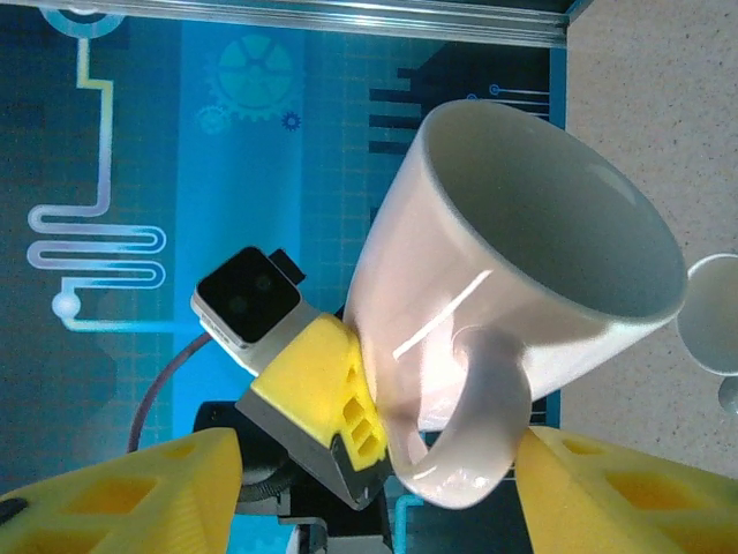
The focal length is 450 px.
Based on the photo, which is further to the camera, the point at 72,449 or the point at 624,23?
the point at 72,449

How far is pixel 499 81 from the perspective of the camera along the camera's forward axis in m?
0.750

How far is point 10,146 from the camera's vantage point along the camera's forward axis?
66.4cm

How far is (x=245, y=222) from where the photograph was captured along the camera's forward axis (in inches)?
27.48

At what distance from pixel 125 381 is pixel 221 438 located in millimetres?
695

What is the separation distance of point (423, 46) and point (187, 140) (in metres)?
0.407

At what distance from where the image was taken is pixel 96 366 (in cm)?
67.2

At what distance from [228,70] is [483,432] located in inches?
29.55

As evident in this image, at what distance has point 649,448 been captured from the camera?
0.497 meters

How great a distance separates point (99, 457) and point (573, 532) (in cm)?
78.1

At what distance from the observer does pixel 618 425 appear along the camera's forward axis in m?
0.549

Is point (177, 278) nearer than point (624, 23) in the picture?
No

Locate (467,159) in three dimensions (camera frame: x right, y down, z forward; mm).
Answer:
(26, -32, 120)

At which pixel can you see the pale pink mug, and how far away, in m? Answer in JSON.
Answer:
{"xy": [507, 289], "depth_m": 0.086}

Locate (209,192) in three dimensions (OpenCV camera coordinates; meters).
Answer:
(-0.248, -0.137, 0.692)

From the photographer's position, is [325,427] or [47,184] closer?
[325,427]

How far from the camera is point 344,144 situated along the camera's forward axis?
0.718 metres

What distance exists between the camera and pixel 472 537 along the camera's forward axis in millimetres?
738
